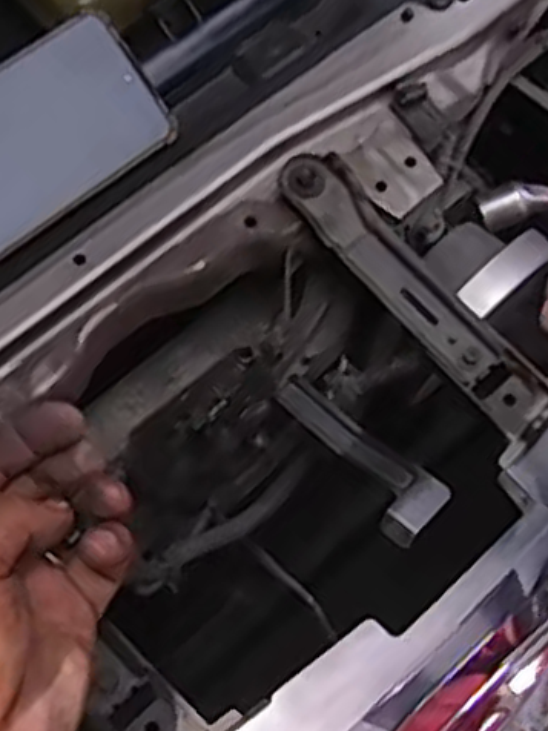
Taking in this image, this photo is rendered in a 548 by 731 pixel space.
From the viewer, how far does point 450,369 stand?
1.828 feet

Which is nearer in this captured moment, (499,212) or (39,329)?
(499,212)

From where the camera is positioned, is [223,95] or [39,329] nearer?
[39,329]

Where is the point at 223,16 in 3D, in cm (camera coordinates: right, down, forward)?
(-2.8, -19.9, 59.5)

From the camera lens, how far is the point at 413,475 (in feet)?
1.679

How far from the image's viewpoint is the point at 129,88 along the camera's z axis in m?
0.559

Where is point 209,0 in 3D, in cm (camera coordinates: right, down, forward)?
(-3.6, -20.8, 59.7)

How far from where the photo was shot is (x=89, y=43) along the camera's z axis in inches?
21.57

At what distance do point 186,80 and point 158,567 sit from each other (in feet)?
0.917

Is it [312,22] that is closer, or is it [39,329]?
[39,329]

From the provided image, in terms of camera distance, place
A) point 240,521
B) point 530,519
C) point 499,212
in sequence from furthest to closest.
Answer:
point 240,521 → point 530,519 → point 499,212

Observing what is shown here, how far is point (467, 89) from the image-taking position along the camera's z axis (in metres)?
0.622

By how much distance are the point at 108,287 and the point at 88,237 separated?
1.18 inches

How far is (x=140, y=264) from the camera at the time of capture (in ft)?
1.819

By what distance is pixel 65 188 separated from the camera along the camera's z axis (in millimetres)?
546

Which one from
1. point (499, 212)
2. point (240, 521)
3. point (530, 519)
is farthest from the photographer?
point (240, 521)

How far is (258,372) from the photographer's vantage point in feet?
1.822

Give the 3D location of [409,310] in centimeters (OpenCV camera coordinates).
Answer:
(7.7, -3.0, 56.6)

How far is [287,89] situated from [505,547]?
0.952ft

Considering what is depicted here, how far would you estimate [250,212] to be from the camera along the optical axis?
0.578 meters

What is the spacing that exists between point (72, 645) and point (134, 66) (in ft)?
1.065

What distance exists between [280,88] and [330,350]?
155 millimetres

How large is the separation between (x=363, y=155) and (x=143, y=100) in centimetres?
12.6
